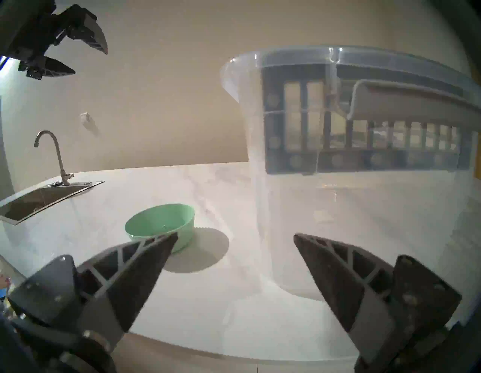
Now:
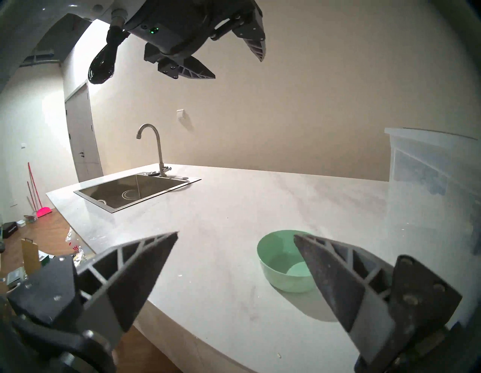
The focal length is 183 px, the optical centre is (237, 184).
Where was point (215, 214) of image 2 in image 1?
[108, 209]
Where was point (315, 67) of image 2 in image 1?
[212, 63]
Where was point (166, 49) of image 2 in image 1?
[25, 60]
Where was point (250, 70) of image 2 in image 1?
[151, 68]
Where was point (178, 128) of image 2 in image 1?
[83, 133]
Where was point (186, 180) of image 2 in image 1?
[88, 185]
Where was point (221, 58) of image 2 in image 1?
[122, 57]
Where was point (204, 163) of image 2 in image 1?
[114, 167]
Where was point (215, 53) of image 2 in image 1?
[116, 53]
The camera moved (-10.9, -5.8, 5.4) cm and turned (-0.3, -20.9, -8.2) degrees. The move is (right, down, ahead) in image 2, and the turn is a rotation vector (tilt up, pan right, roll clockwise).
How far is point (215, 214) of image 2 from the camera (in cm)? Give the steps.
Same point in image 1: (108, 209)
Lens distortion: too large to triangulate
Depth ≈ 52.8 cm
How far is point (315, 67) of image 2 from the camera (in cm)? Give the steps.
Same point in image 1: (212, 63)
Lens distortion: too large to triangulate
Depth ≈ 96.4 cm
